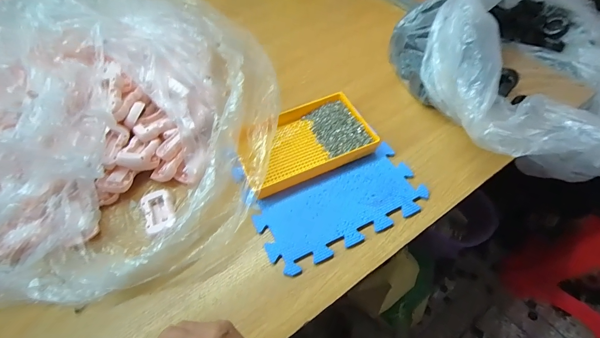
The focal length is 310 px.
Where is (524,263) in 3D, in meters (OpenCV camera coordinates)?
(0.851, 0.358, 1.161)

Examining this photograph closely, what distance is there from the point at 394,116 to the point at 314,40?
347mm

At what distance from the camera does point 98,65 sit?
0.56 meters

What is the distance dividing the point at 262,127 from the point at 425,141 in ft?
1.04

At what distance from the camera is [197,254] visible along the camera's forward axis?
478 millimetres

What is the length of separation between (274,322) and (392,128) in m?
0.42

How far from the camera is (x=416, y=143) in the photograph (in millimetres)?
593

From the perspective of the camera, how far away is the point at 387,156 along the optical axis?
57.4 cm

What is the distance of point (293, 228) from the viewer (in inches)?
19.66

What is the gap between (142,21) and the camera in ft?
1.92

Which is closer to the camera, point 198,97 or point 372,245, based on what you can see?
point 372,245

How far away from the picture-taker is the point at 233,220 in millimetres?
496

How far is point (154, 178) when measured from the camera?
1.817 feet

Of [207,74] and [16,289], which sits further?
[207,74]

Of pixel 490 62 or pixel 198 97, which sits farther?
pixel 198 97

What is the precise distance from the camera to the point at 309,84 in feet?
2.29

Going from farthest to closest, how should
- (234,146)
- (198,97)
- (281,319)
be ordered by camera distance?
1. (198,97)
2. (234,146)
3. (281,319)

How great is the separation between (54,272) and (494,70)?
0.75m

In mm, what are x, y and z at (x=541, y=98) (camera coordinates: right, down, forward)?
(416, -121, 527)

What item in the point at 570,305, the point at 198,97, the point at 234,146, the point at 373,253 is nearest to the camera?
the point at 373,253

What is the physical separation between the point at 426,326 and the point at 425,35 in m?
0.99

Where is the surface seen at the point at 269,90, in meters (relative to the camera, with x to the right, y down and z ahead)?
(-0.059, -0.152, 0.597)

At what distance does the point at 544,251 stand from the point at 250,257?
1.17 meters
